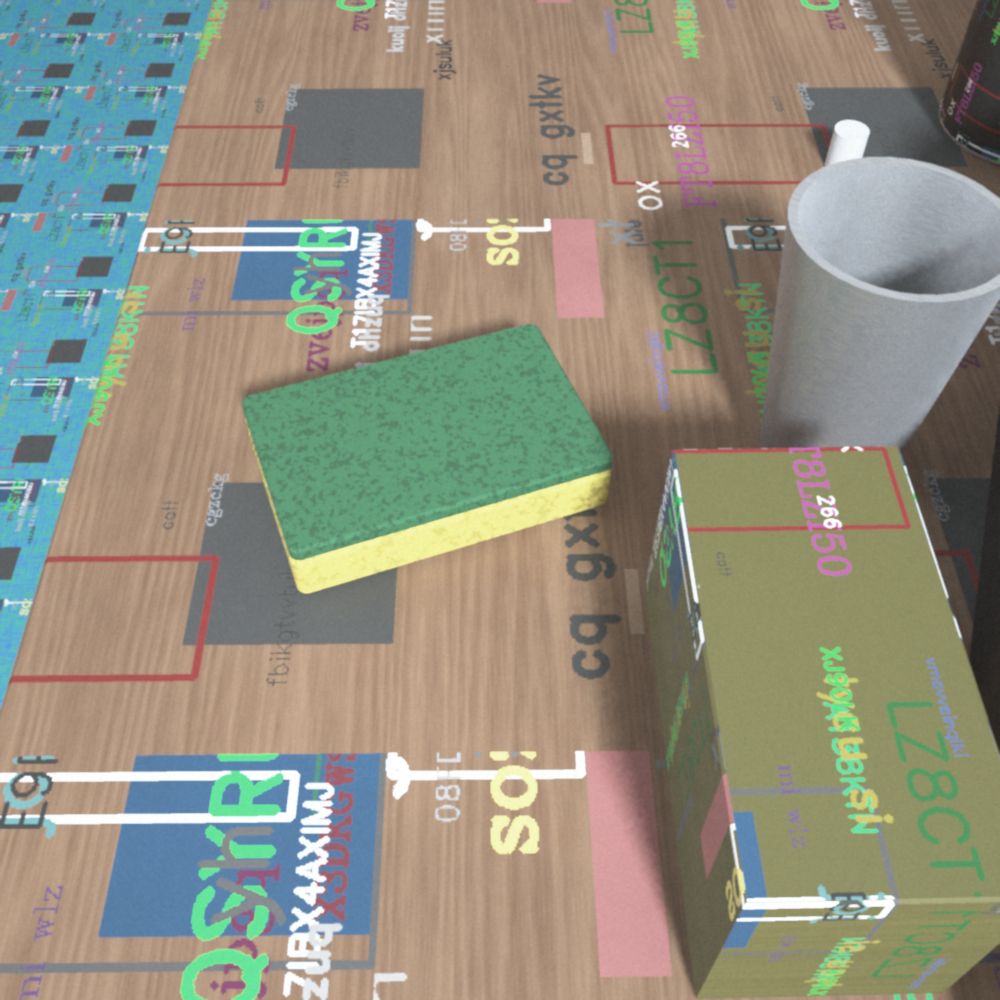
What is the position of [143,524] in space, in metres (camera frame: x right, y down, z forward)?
(-0.121, 0.008, 0.376)

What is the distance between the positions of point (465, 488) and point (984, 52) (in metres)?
0.32

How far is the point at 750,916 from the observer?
23.2cm

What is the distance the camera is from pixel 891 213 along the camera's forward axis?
13.85 inches

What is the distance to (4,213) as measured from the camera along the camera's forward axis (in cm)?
166.8

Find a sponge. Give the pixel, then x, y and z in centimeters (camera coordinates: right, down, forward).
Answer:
[424,455], at (-2.5, -1.5, 36.3)

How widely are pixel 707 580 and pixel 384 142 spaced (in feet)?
1.05

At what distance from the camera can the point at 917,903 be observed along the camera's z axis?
0.23 meters

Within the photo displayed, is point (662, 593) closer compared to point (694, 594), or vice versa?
point (694, 594)

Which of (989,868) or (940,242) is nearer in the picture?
(989,868)

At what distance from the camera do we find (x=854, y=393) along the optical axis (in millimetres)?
336

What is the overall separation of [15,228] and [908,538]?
1.64m

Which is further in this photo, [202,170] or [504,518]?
[202,170]

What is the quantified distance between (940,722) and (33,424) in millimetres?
1347

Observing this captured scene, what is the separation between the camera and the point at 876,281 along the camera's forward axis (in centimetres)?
36.9

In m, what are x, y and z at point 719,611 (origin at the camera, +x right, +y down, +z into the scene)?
(0.054, 0.027, 0.272)

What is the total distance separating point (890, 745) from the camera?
25.0cm

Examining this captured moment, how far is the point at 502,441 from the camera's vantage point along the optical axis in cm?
36.7

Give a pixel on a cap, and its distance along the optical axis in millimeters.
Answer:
(847, 141), 487 millimeters
